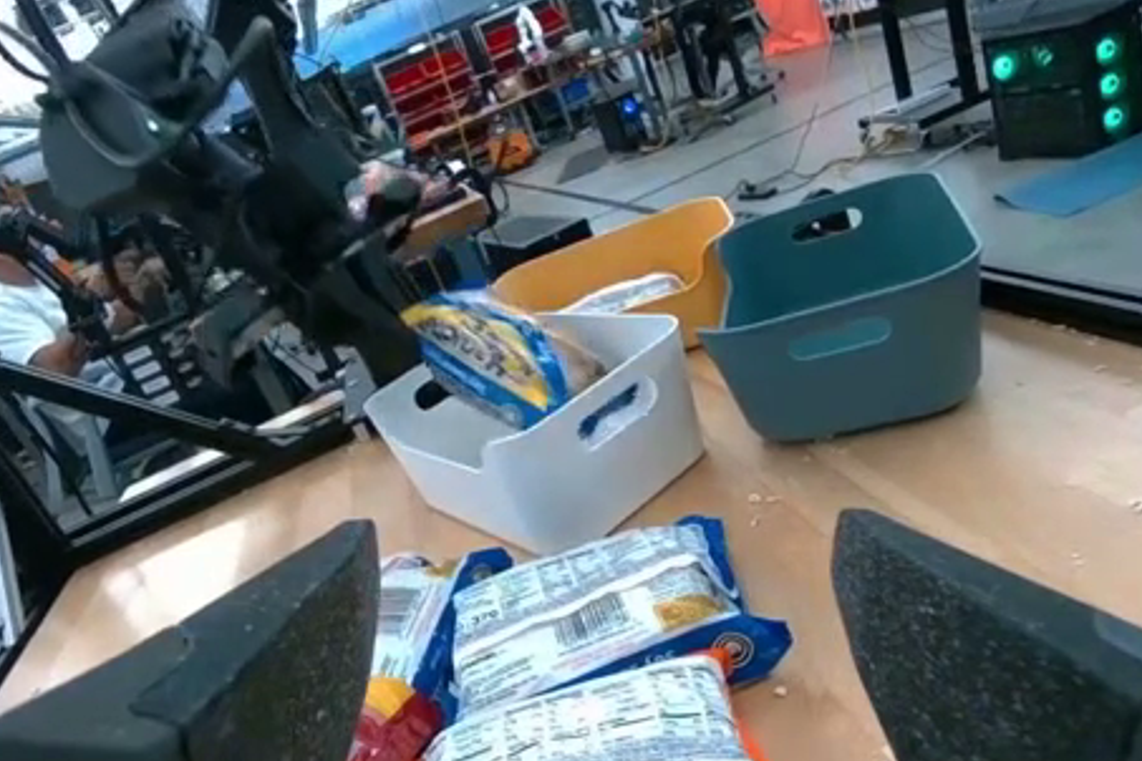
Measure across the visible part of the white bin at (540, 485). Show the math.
Physical span ≈ 18.3 cm
Edge pixels: (419, 488), (685, 379)
Apparent span = √((685 - 419)² + (488 - 379)²) = 287 px
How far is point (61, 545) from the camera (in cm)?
73.0
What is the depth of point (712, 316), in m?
0.61
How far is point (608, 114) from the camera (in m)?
4.02
